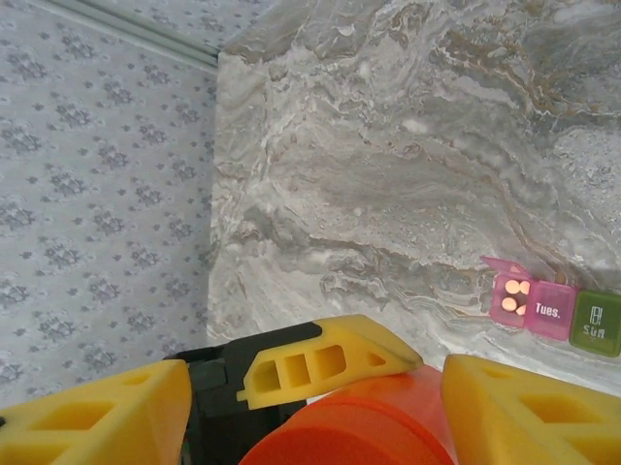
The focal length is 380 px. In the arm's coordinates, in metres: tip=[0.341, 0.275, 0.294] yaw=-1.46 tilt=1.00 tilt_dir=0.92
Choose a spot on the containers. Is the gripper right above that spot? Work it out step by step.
Containers: at (553, 310)
Going straight down, the gripper lands at: (589, 322)
Gap right in the picture ≈ -0.021 m
Gap up in the picture ≈ 0.008 m
Picture right, in the arm's axes = (cos(yaw), sin(yaw)) = (cos(-1.46), sin(-1.46)) = (0.111, -0.994)
Picture up, in the arm's axes = (-sin(yaw), cos(yaw)) = (0.994, 0.111)
Move = gap right * picture right + gap up * picture up = -0.021 * (0.111, -0.994) + 0.008 * (0.994, 0.111) = (0.006, 0.022) m
New position = tip + move = (0.341, 0.275) + (0.006, 0.022) = (0.347, 0.297) m
Length of the move = sqrt(0.006^2 + 0.022^2) = 0.023 m
Lined up (within 0.02 m)? 0.023 >= 0.02, so no
